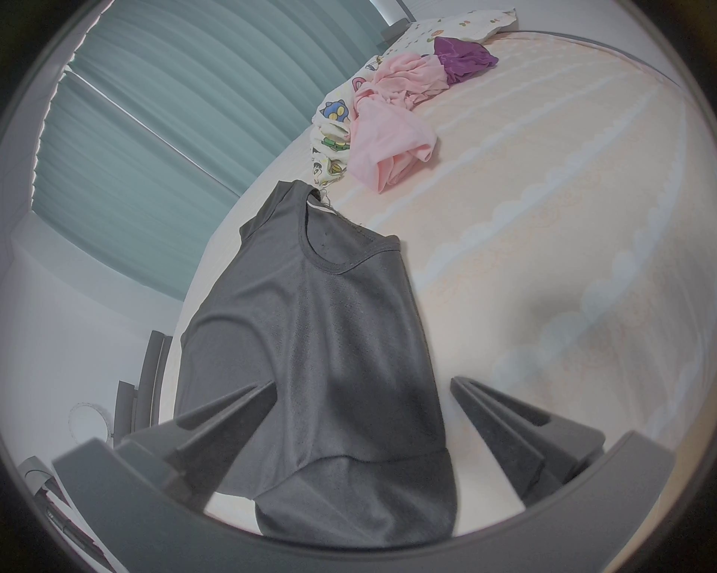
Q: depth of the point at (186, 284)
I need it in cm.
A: about 181.2 centimeters
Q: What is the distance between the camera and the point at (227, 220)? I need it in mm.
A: about 943 millimeters
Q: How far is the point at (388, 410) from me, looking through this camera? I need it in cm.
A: about 9.2 centimeters
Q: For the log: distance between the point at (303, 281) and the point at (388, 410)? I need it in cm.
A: about 14.3 centimeters
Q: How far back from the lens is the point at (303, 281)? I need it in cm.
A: about 19.2 centimeters
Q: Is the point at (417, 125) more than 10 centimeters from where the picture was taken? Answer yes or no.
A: yes
